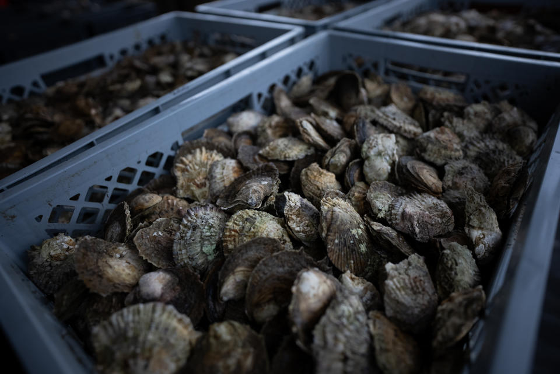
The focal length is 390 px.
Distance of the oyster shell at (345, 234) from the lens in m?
About 0.339 m.

